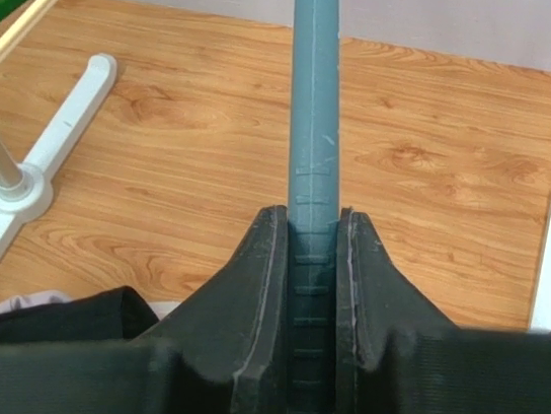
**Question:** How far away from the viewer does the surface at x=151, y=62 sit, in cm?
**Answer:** approx. 78.5 centimeters

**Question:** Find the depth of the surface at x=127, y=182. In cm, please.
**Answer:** approx. 70.7 centimeters

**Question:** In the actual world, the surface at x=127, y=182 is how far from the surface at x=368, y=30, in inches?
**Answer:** approx. 13.1 inches

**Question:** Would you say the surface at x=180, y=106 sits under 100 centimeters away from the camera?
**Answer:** yep

